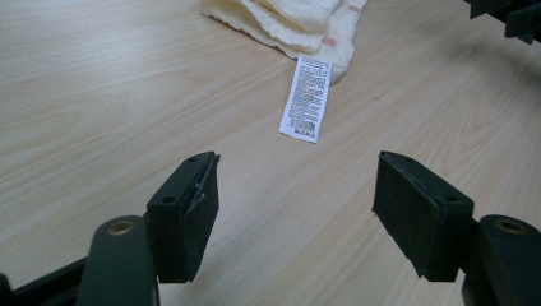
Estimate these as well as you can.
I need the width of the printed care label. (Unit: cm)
2.8 centimetres.

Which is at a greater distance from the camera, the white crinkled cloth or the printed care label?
The white crinkled cloth.

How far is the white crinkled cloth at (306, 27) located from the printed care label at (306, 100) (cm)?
9.3 centimetres.

